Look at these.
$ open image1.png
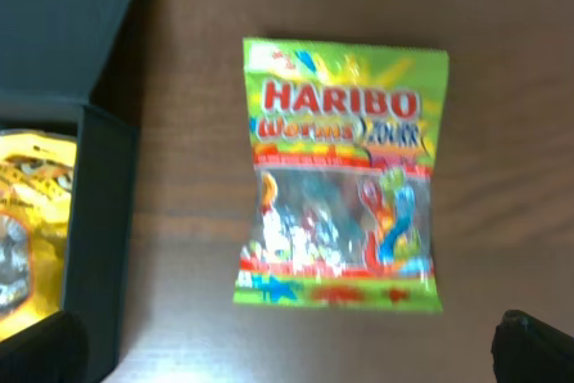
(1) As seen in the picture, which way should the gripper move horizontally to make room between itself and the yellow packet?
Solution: right
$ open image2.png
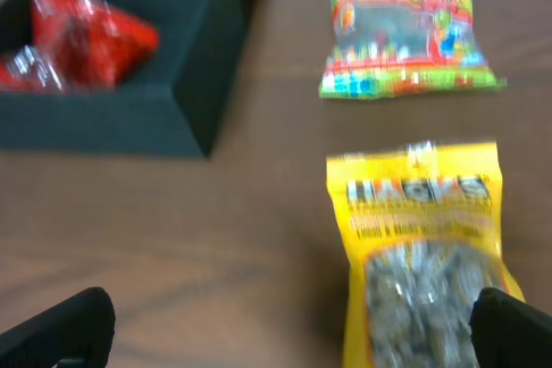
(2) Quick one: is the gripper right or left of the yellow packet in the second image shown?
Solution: left
